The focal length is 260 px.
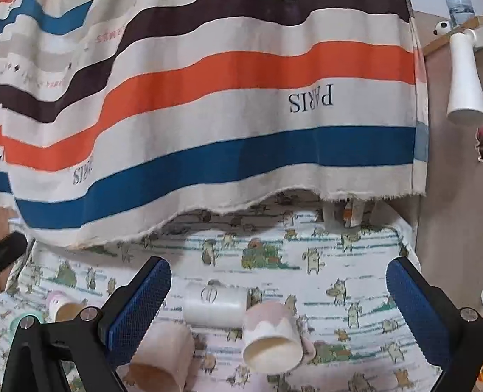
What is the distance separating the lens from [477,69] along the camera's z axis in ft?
0.65

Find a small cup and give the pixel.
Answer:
(62, 308)

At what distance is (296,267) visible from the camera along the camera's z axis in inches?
18.36

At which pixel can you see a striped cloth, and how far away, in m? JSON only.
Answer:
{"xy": [203, 74], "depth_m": 0.386}

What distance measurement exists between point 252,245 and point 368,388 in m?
0.32

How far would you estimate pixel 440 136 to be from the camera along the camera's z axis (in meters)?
0.32

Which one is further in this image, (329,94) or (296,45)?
(296,45)

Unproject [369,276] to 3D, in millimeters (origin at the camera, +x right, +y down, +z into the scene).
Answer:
(240, 160, 440)

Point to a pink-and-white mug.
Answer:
(274, 337)

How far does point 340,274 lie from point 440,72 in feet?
1.31

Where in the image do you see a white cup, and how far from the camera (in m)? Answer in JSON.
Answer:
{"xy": [215, 304], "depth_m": 0.409}

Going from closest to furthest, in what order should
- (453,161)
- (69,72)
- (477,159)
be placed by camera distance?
(477,159)
(453,161)
(69,72)

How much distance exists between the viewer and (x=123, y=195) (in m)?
0.39

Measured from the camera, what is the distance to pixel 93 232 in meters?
0.42

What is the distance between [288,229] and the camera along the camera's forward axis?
498 millimetres

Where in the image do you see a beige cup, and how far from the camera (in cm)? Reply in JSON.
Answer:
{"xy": [160, 356], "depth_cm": 27.7}

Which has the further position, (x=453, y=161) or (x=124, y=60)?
(x=124, y=60)

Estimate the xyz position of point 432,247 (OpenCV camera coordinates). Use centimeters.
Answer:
(32.4, 9.5, 35.4)

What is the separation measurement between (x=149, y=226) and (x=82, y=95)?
319mm

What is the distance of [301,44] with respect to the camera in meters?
0.41

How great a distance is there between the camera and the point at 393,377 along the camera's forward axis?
25.6 centimetres

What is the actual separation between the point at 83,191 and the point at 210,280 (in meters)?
0.32
